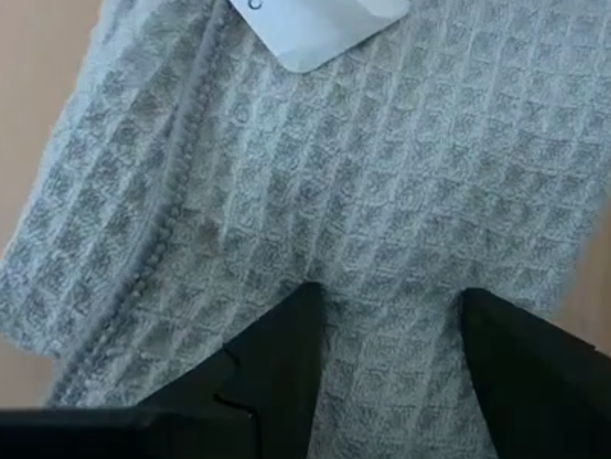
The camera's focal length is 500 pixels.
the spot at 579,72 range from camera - 11 centimetres
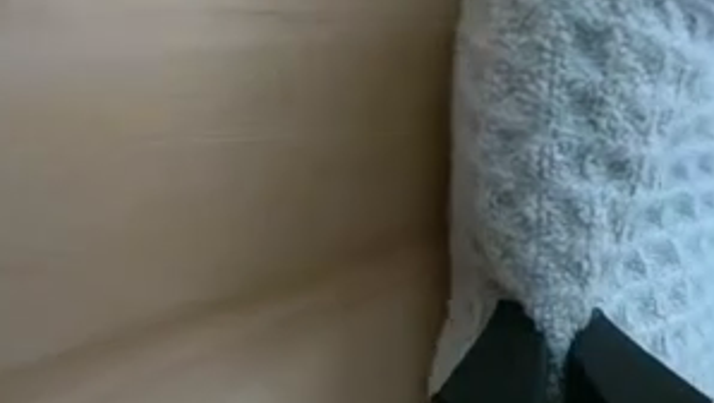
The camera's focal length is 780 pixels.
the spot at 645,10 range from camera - 11 centimetres
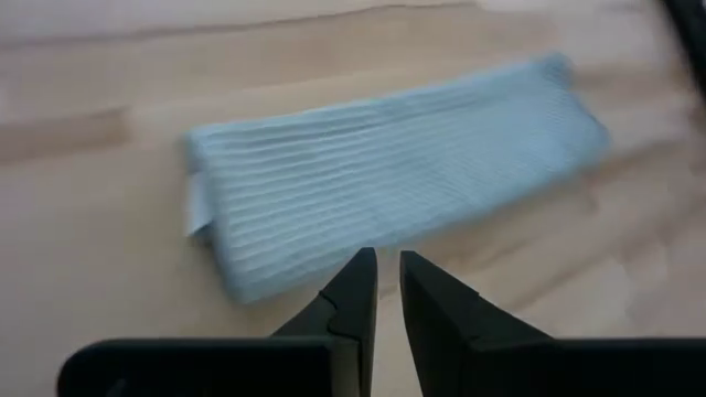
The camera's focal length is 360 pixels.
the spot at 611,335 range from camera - 32 centimetres
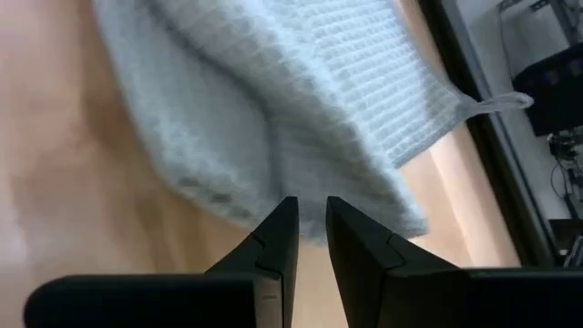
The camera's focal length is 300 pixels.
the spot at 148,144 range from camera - 11 centimetres
